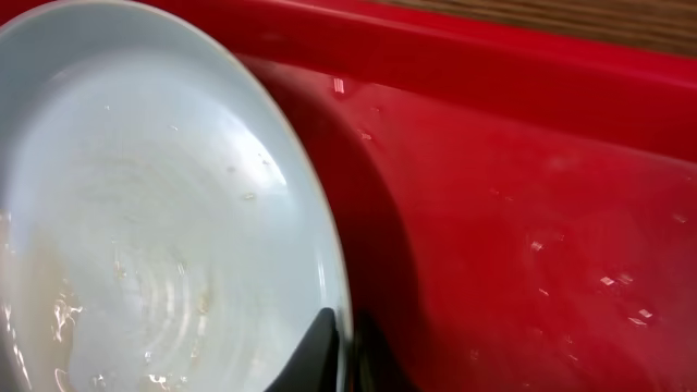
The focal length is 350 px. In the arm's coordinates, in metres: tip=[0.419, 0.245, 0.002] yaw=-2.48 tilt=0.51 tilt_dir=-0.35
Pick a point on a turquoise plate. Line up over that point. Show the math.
Turquoise plate: at (163, 218)
Where the gripper would land: (352, 315)
Gap right in the image: about -0.069 m
Gap up in the image: about 0.026 m
Image right, in the arm's axes = (cos(yaw), sin(yaw)) = (cos(-2.48), sin(-2.48)) = (-0.789, -0.614)
Image up, in the arm's axes = (-sin(yaw), cos(yaw)) = (0.614, -0.789)
Move = gap right * image right + gap up * image up = -0.069 * (-0.789, -0.614) + 0.026 * (0.614, -0.789) = (0.070, 0.022) m
Goal = tip + move = (0.419, 0.245) + (0.070, 0.022) = (0.489, 0.267) m
Distance to move = sqrt(0.070^2 + 0.022^2) = 0.073 m
Lined up before moving (within 0.02 m)? 0.073 >= 0.02, so no
